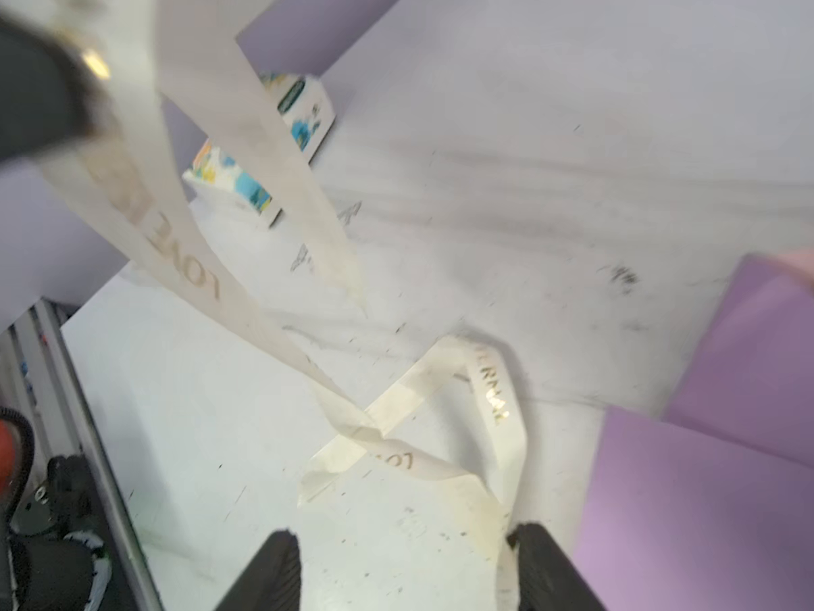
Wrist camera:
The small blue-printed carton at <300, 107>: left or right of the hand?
left
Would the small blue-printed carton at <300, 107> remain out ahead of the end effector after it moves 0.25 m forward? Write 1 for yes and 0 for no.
1
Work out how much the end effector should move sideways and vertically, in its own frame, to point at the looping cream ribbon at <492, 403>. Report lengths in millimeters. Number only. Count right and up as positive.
(67, -122)
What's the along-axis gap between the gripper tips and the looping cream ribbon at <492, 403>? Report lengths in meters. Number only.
0.190
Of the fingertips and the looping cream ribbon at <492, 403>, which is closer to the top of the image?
the looping cream ribbon at <492, 403>
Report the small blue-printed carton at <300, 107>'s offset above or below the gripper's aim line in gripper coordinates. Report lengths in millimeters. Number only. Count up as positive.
37
